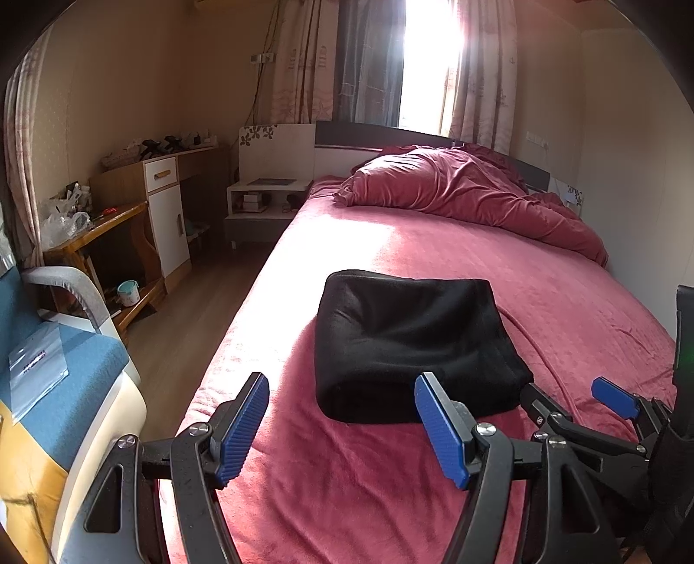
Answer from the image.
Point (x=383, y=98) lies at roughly 145.4 centimeters from the camera.
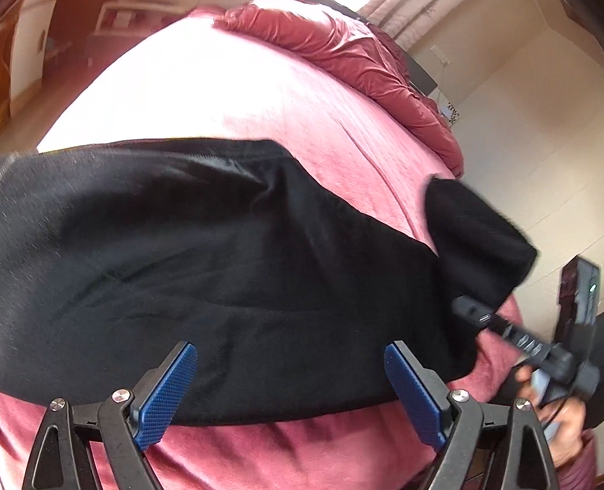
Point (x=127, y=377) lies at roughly 10.1 centimeters from the camera.
